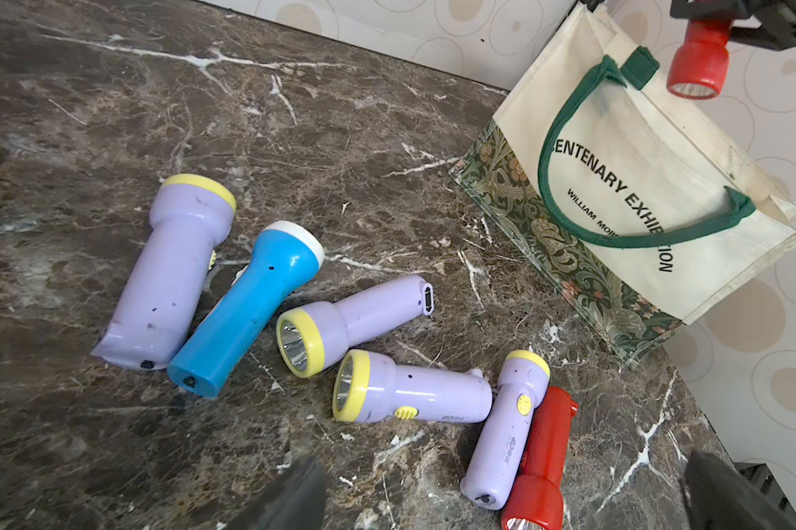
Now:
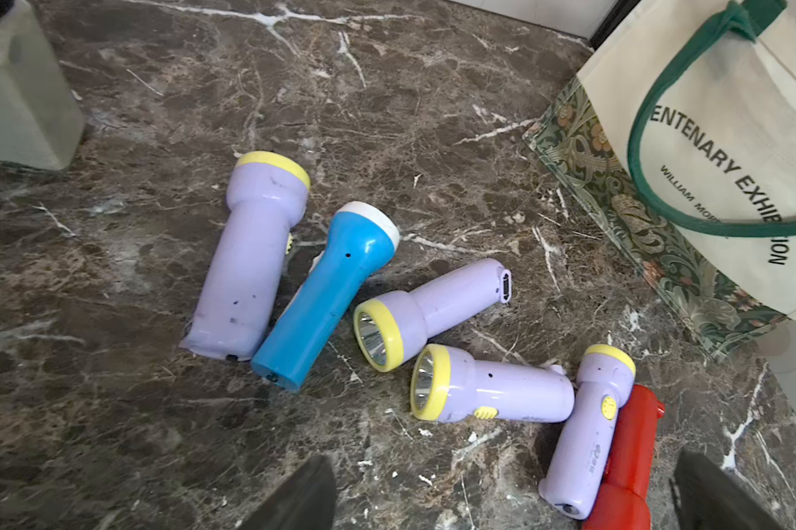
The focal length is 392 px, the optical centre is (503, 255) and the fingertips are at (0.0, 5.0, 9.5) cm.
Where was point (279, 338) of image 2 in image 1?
[198, 344]
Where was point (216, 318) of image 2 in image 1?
[133, 324]
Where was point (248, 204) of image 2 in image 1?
[171, 221]
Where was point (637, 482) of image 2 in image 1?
[551, 471]
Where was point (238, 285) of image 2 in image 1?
[157, 294]
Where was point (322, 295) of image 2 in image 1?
[244, 304]
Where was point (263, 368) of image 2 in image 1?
[179, 371]
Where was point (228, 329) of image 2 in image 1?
[144, 334]
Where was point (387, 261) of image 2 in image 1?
[312, 277]
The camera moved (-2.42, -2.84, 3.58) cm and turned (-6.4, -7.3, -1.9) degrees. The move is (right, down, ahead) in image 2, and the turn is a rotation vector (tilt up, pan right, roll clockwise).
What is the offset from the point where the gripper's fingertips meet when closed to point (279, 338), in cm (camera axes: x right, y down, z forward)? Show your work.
Match in image 1: (198, 344)
Lens distortion: small
Corrected for the turn = (198, 344) rotated by (6.4, 7.3, 1.9) degrees = (274, 285)
Shift in y = 285 − 338 = -53 px
Pixels from centre = 285 − 255 = 30 px
Depth = (focal length × move down − pixels from centre × move ahead) / shift = (392 × (-2.84) − 30 × 3.58) / (-53) = (-1113.28 − 107.4) / (-53) = -1220.68 / (-53) = 23.0 cm
Right of the camera ≈ -13.1 cm
Down from the camera ≈ 4.6 cm
From the fingertips = (right, down, depth) − fingertips = (-13.1, 4.6, 23.0) − (0.0, 5.0, 9.5) = (-13.1, -0.4, 13.5) cm
Between the fingers? no
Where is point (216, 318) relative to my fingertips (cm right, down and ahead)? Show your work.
Match in image 1: (133, 324)
Lens distortion: small
Corrected for the turn = (133, 324) rotated by (6.4, 7.3, 1.9) degrees = (220, 265)
Shift in y = 265 − 318 = -53 px
Pixels from centre = 265 − 255 = 10 px
Depth = (focal length × move down − pixels from centre × move ahead) / shift = (392 × (-2.84) − 10 × 3.58) / (-53) = (-1113.28 − 35.8) / (-53) = -1149.08 / (-53) = 21.7 cm
Right of the camera ≈ -15.9 cm
Down from the camera ≈ 3.3 cm
From the fingertips = (right, down, depth) − fingertips = (-15.9, 3.3, 21.7) − (0.0, 5.0, 9.5) = (-15.9, -1.7, 12.2) cm
Between the fingers? no
